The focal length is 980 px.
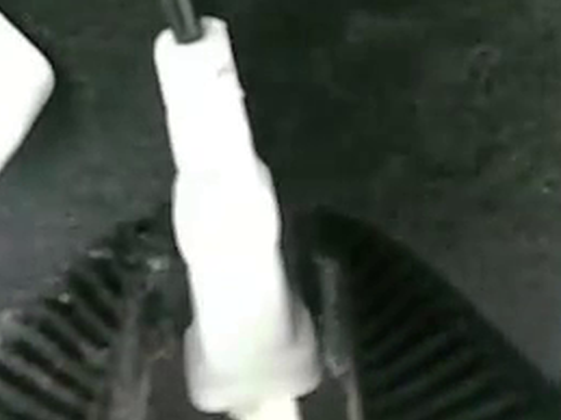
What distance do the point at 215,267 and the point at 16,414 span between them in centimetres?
2.8

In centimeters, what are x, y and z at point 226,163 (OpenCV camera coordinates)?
(-0.6, -0.5, 10.9)

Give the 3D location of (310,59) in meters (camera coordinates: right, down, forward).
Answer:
(0.004, -0.017, 0.113)

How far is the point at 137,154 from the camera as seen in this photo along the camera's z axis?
0.123m

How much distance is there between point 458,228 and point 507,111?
0.020 meters

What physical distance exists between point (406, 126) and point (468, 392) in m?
0.036

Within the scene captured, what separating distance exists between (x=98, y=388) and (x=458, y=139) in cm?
5.2

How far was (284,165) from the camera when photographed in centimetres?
12.4

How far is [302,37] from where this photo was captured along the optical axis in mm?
111

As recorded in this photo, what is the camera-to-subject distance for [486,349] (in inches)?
4.03

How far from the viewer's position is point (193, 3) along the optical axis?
4.27 inches

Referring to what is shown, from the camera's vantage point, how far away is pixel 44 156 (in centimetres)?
12.4

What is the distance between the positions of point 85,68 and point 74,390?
38mm

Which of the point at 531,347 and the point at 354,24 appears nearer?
the point at 354,24

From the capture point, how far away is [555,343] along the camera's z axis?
0.146 metres

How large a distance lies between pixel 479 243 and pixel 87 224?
0.172ft

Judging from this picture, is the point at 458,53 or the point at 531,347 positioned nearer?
the point at 458,53

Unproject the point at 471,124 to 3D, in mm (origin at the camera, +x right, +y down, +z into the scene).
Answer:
(23, -10, 119)

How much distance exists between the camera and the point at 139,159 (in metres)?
0.124

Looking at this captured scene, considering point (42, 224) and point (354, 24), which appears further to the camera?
point (42, 224)

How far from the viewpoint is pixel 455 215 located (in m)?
0.130
